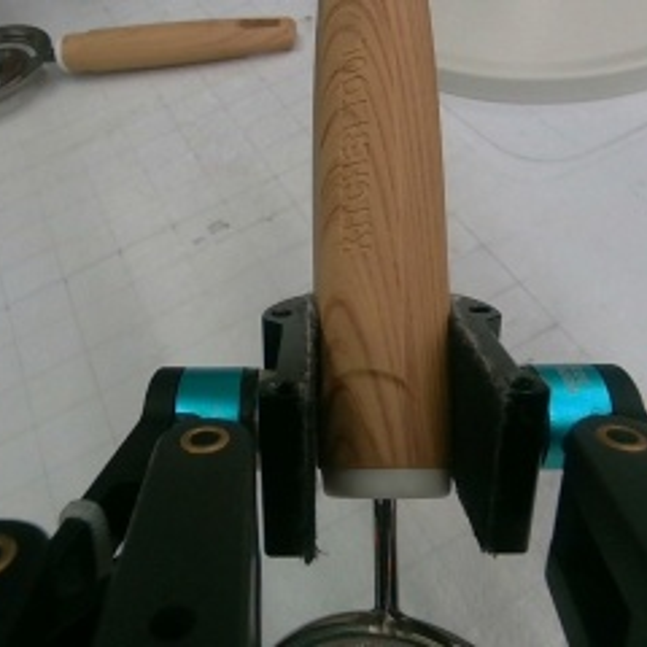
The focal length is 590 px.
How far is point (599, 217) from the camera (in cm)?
20.7
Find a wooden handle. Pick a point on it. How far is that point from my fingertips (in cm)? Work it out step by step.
Where the fingertips would meet: pixel (362, 356), depth ≈ 11.2 cm
Wooden handle: pixel (173, 44), depth ≈ 28.8 cm
Forward = object depth − fingertip depth = 28.8 − 11.2 = 17.6 cm
Right of the fingertips ≈ -7.9 cm
Down from the fingertips ≈ -14.4 cm
Straight-line distance = √(forward² + right² + down²) = √(17.6² + (-7.9)² + (-14.4)²) = 24.1 cm
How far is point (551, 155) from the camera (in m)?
0.23
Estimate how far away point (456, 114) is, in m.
0.25
